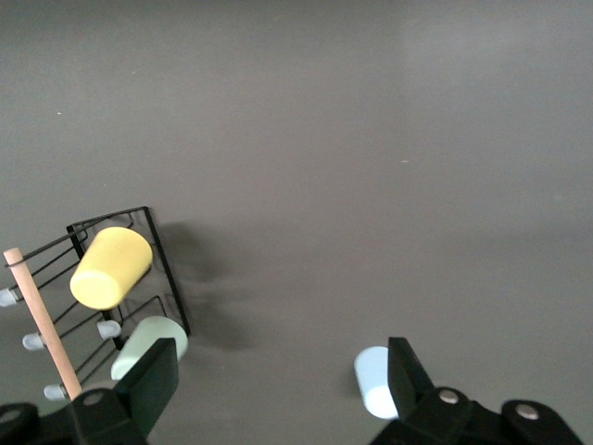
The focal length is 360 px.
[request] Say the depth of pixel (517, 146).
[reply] 48.0 cm
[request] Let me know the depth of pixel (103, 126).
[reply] 50.6 cm
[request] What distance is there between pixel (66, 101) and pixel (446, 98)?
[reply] 52.2 cm
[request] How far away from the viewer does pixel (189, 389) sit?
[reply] 63.3 cm
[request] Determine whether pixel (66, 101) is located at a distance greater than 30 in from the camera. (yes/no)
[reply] No
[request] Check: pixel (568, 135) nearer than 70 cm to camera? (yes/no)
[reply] Yes
